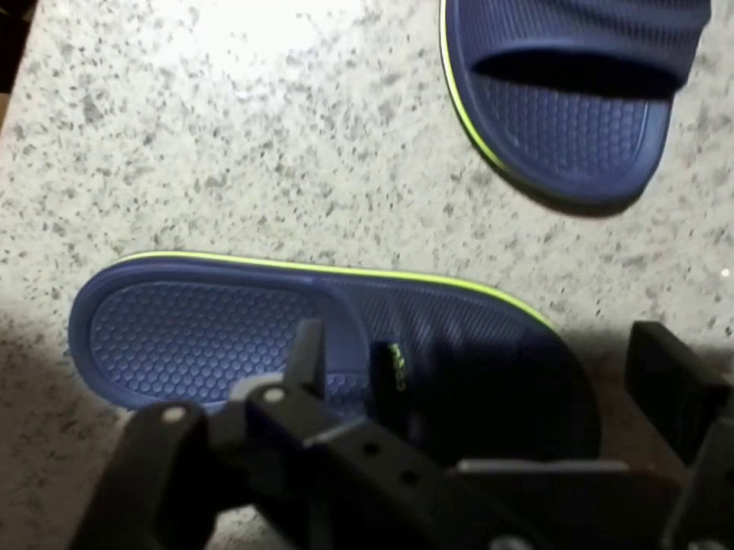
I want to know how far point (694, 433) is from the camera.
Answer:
122 mm
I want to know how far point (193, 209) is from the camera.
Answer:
295 mm
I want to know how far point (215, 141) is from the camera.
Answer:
287 mm
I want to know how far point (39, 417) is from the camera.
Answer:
319 mm
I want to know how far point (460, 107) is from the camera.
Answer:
270 mm
